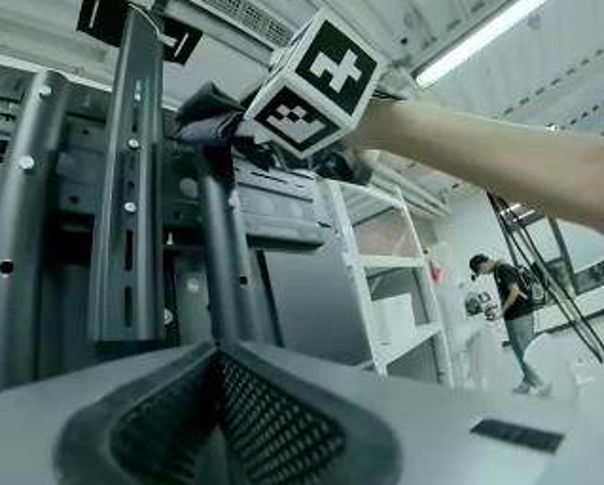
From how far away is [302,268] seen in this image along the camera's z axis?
1.873 feet

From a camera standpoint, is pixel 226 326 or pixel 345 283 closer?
pixel 226 326

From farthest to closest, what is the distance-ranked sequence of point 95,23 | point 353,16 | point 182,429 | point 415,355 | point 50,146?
point 415,355, point 353,16, point 95,23, point 50,146, point 182,429

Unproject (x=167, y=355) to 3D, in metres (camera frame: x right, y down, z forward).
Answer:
(-0.048, 0.044, 0.097)

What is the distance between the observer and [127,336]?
0.222 metres

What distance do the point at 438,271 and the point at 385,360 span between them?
1.350 m

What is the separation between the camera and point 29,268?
14.4cm

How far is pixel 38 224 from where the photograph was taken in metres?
0.159

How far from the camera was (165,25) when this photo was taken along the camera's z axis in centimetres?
42.4

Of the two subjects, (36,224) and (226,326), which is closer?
(36,224)

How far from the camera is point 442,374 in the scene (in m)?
1.887

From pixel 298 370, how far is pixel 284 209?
0.373m

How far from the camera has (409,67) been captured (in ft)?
5.549

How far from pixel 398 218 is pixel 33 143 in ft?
7.208

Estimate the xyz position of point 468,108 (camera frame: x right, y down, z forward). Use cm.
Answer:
(193.7, -139.0, 297.2)

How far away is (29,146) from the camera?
0.158 meters
